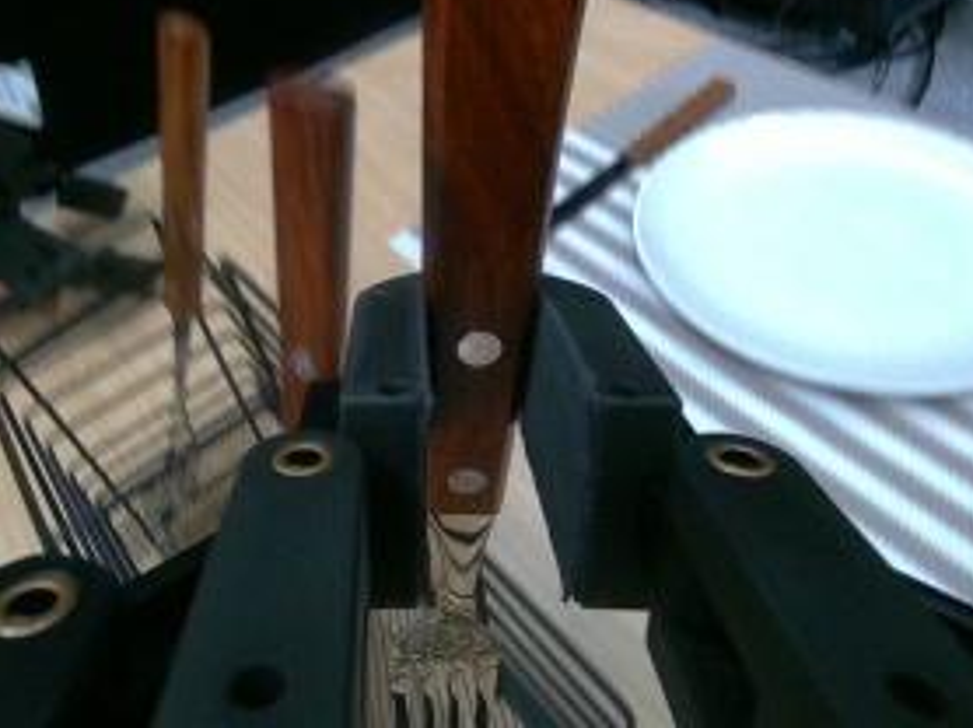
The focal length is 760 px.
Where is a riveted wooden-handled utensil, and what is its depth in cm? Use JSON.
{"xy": [313, 106], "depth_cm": 13.9}
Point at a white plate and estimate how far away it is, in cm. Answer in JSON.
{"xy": [859, 246], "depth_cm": 38.4}
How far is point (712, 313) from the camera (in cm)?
35.7
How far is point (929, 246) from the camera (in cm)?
37.7
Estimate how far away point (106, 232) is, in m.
0.50
